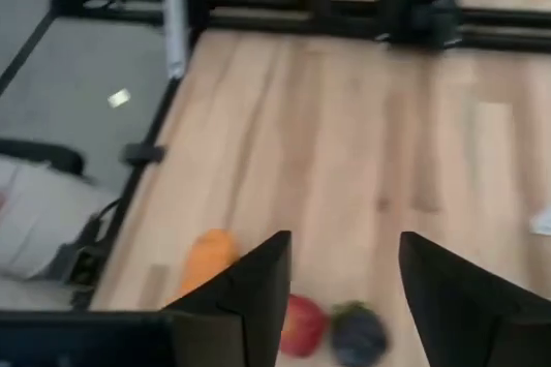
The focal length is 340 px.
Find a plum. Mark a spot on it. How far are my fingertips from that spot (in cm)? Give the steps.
Where the fingertips would meet: at (348, 243), depth ≈ 10.9 cm
Plum: at (358, 333), depth ≈ 32.0 cm
Forward = object depth - fingertip depth = 32.0 - 10.9 = 21.1 cm
Right of the fingertips ≈ 3.0 cm
Down from the fingertips ≈ 12.3 cm
Distance = √(forward² + right² + down²) = √(21.1² + 3.0² + 12.3²) = 24.6 cm
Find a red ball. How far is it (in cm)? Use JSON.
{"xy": [302, 323], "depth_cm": 32.6}
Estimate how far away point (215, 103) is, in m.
0.511
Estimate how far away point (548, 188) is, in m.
0.424
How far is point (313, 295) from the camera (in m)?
0.386
